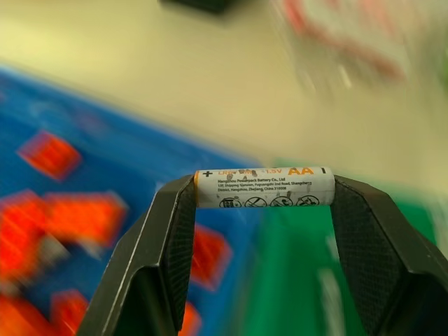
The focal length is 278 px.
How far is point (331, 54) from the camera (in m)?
0.296
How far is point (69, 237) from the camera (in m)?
0.198
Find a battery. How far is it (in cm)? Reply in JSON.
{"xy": [264, 187], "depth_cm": 9.4}
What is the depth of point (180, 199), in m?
0.076
